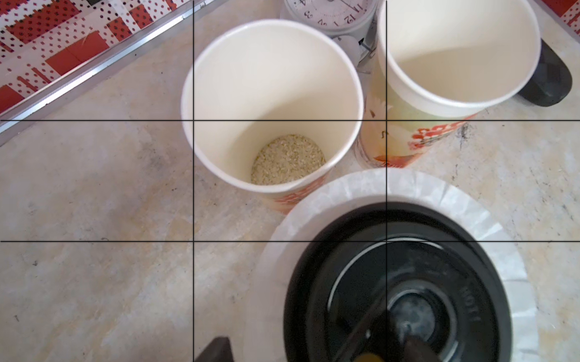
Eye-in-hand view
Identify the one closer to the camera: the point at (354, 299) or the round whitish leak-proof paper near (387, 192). The point at (354, 299)
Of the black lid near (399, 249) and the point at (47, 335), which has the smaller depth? The black lid near (399, 249)
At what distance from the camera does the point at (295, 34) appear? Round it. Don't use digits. Fifteen centimetres
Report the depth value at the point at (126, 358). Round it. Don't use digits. Twenty-seven centimetres
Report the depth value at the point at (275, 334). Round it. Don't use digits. Eleven centimetres
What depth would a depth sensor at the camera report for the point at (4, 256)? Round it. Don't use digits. Thirty-one centimetres
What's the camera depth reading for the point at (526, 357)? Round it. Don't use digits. Ten centimetres
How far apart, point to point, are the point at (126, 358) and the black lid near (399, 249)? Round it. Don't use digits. Twenty-nine centimetres
